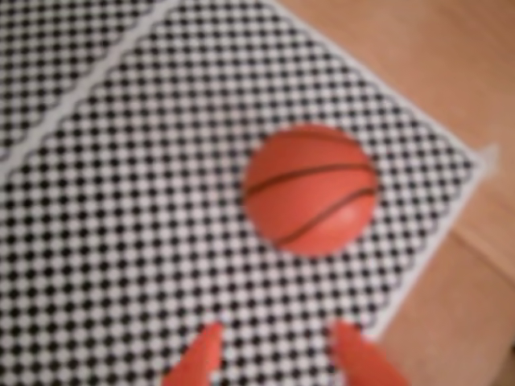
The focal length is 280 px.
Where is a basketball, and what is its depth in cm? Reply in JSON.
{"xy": [310, 184], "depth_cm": 10.5}
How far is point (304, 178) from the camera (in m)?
0.106
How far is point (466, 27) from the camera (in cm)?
19.0
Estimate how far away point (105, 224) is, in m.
0.149
